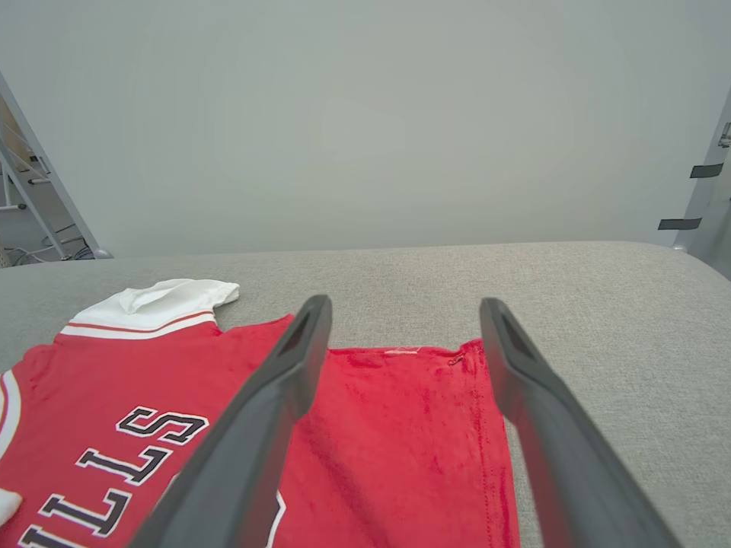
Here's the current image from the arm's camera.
<question>What is the true 3D distance from point column 435, row 367 to point column 680, row 174 (inches)? Tell me briefly.</question>
<answer>Straight line: 22.3 inches.</answer>
<question>At what distance from the camera does point column 117, row 264 appear (inches)? Answer in a sentence.</question>
<answer>That's 20.9 inches.</answer>
<question>How far do you reckon point column 59, row 255 is from point column 62, row 186 (inches)? Tell me briefly.</question>
<answer>Roughly 36.0 inches in a straight line.</answer>
<question>Identify the one closer to the camera: point column 59, row 255 or point column 62, row 186. Answer in a sentence.</question>
<answer>Point column 62, row 186 is in front.</answer>
<question>Please report the distance between the lens and point column 680, row 174. In inches, please. Tell me briefly.</question>
<answer>21.5 inches, roughly.</answer>
<question>Check the photo: how much farther is point column 106, row 253 than point column 704, row 393 (inches)? Tell me briefly.</question>
<answer>Approximately 24.8 inches.</answer>
<question>is point column 435, row 367 further away than 5.2 inches from cam
(yes/no)</question>
<answer>yes</answer>
<question>If you measured straight from point column 117, row 264 to point column 106, row 253 with a ruler, what would you get (inches)? Answer in a sentence.</question>
<answer>I'd say 16.9 inches.</answer>
